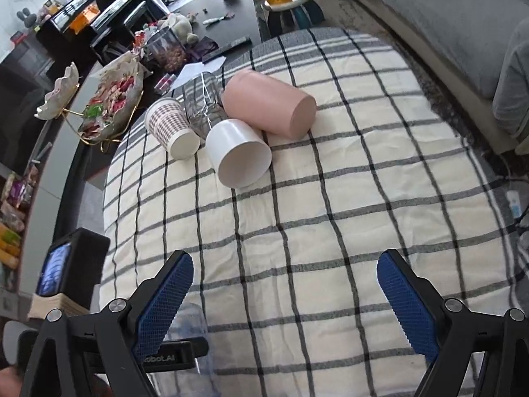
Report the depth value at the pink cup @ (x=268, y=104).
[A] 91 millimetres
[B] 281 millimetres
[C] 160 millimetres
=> B
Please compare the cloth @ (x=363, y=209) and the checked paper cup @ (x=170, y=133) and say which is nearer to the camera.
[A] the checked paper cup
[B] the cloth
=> B
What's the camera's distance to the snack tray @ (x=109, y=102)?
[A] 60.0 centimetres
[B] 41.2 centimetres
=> A
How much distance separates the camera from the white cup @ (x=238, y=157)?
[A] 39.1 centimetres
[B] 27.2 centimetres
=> B
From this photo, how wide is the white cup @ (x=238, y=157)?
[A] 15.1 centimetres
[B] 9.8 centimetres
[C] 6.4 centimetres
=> C
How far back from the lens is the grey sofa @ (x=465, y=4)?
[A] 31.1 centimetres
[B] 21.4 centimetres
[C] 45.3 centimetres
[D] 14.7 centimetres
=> C
